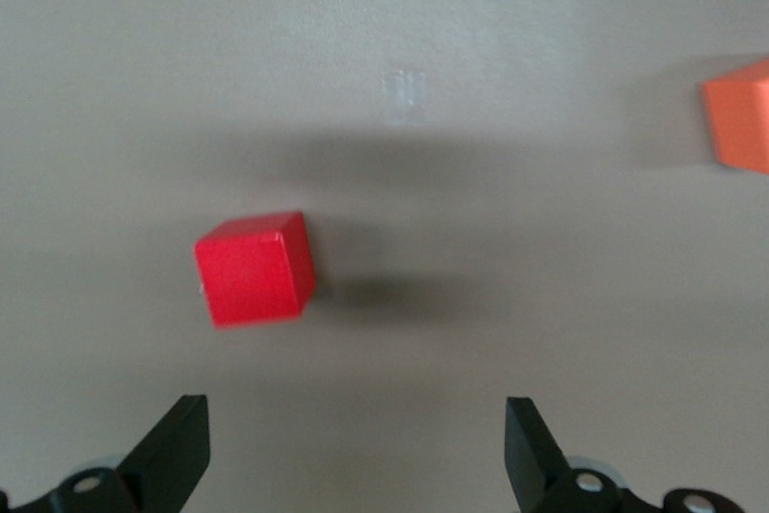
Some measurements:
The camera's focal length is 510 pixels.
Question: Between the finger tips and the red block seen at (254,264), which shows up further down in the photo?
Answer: The finger tips.

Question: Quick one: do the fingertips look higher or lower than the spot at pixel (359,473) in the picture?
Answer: Higher.

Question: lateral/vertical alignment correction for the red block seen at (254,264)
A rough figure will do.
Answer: 6 cm left, 3 cm up.

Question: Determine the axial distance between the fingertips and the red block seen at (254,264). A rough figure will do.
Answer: 10 cm.

